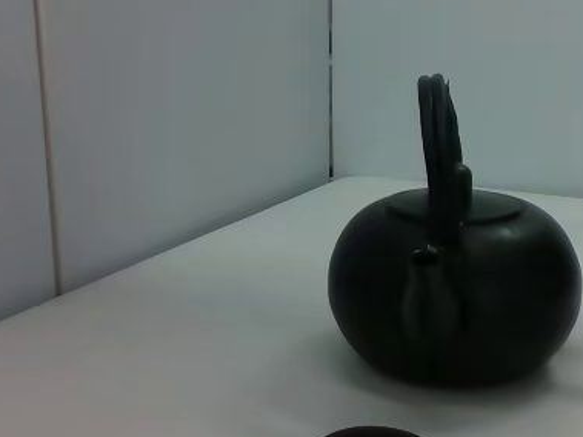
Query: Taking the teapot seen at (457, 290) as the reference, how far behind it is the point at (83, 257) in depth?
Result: ~22.2 cm
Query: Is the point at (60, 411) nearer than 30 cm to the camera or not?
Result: No
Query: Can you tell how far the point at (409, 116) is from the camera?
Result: ~92.5 cm
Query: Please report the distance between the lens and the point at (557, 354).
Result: ~51.3 cm
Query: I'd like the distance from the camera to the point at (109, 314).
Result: ~59.6 cm
